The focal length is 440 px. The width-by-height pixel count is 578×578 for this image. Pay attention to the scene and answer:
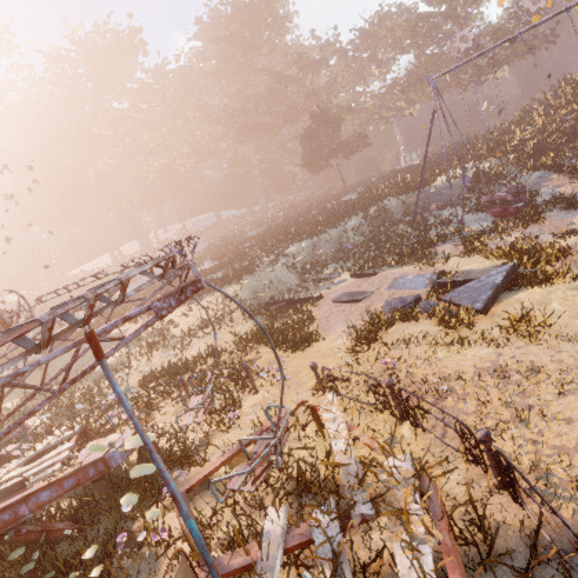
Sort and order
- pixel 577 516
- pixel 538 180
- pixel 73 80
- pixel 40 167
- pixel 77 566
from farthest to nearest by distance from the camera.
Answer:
pixel 73 80 > pixel 40 167 > pixel 538 180 > pixel 77 566 > pixel 577 516

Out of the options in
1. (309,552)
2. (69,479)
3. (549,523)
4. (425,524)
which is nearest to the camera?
(425,524)

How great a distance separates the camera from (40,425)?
42.2 feet

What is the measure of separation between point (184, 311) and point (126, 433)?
38.2 ft

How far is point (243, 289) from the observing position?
19.5 meters

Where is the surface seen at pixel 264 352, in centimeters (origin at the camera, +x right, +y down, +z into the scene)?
(-79, 181, 1288)

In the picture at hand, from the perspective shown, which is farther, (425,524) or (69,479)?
(69,479)

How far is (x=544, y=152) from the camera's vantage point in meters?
25.7

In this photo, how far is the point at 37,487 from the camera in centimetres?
670

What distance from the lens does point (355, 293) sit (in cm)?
1607

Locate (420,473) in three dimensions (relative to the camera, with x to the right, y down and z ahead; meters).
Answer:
(1.40, 2.02, 5.21)

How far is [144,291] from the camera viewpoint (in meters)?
34.3

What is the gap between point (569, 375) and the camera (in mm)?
7046

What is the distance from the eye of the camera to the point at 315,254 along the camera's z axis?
25.3 metres

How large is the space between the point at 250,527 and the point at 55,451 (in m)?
5.88

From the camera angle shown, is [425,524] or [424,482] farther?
[424,482]

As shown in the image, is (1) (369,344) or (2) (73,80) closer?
(1) (369,344)

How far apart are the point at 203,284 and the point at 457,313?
9253 mm

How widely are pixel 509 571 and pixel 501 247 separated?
10.7 meters

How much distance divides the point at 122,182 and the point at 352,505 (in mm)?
60161

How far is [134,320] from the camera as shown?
71.7 ft

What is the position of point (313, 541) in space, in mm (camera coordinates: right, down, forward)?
(222, 2641, 4844)

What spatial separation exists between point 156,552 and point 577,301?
9189mm
